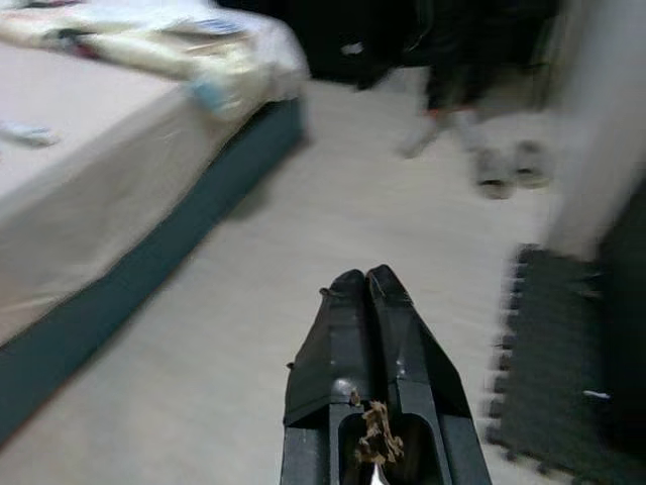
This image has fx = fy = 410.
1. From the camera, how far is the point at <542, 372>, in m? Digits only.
0.851
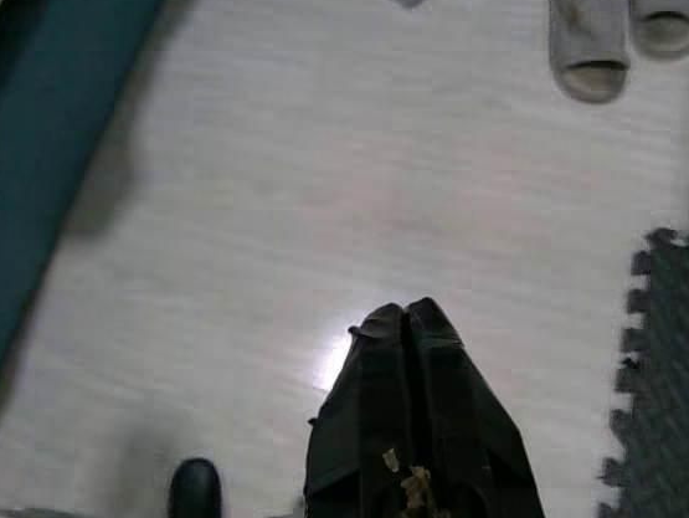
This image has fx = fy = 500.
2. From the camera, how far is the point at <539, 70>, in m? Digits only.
0.776
